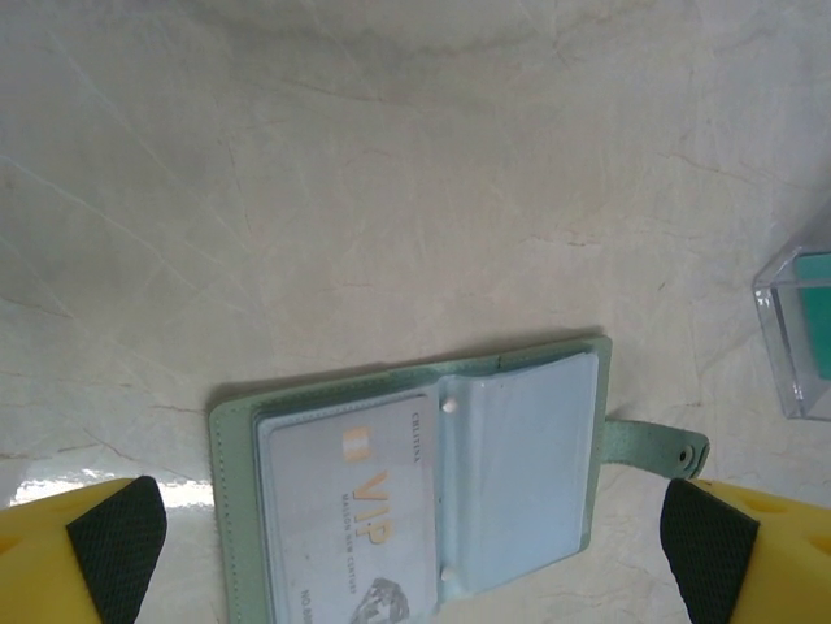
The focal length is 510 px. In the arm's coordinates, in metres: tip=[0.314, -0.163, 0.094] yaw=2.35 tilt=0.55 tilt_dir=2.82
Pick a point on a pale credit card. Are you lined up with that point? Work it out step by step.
Pale credit card: at (353, 471)
Spot straight below the gripper: (294, 382)
Gap right in the image ~ 0.016 m
Gap up in the image ~ -0.031 m
Image right, in the arm's axes = (cos(yaw), sin(yaw)) = (cos(2.35), sin(2.35)) = (-0.703, 0.711)
Image up, in the arm's axes = (-sin(yaw), cos(yaw)) = (-0.711, -0.703)
Move = gap right * image right + gap up * image up = 0.016 * (-0.703, 0.711) + (-0.031) * (-0.711, -0.703) = (0.011, 0.033) m
Goal = tip + move = (0.314, -0.163) + (0.011, 0.033) = (0.325, -0.130) m
Length of the move = sqrt(0.011**2 + 0.033**2) = 0.035 m
Lined up (within 0.02 m)? 0.035 >= 0.02, so no
